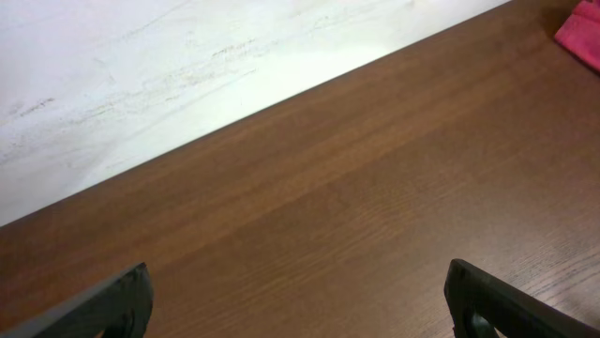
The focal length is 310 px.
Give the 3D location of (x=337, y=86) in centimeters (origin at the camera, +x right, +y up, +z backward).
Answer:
(5.9, 13.2, -48.6)

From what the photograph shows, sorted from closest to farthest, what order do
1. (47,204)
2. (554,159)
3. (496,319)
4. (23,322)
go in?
(496,319)
(23,322)
(47,204)
(554,159)

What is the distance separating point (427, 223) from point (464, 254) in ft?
0.200

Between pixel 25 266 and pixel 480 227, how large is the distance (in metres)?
0.604

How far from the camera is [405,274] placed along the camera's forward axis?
1.286 ft

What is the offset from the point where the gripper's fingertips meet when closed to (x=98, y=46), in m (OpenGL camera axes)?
(-0.170, 0.138, -0.159)

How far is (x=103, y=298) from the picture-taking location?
0.073m

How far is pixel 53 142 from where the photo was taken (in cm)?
32.2

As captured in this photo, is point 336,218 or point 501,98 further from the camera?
point 501,98

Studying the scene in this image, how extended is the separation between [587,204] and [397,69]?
33.3 cm

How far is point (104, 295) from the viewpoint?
0.073 metres

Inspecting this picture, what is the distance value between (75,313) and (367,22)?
0.433m

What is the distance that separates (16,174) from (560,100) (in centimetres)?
75.6

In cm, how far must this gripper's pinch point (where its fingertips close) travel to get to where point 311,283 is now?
31.3

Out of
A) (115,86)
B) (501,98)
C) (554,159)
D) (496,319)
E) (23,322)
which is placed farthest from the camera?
(501,98)

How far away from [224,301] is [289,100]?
0.299 m

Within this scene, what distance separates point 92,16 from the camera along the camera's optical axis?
232 millimetres

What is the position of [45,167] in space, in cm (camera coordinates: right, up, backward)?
(-29.7, 0.2, -35.0)

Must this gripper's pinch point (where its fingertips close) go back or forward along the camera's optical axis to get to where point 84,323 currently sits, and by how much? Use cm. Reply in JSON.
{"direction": "back", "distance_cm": 2.8}

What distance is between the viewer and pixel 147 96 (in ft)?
1.085

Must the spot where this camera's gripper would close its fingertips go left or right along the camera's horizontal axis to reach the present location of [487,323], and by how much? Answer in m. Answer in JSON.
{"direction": "right", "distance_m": 0.049}

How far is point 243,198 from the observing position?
42.3cm

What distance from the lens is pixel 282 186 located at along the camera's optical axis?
1.410 feet

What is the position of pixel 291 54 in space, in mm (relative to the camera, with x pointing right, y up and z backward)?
(-12, 147, -389)

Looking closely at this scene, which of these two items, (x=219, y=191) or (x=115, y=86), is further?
(x=219, y=191)

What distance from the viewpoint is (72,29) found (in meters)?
0.233

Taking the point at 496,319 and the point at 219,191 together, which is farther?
the point at 219,191
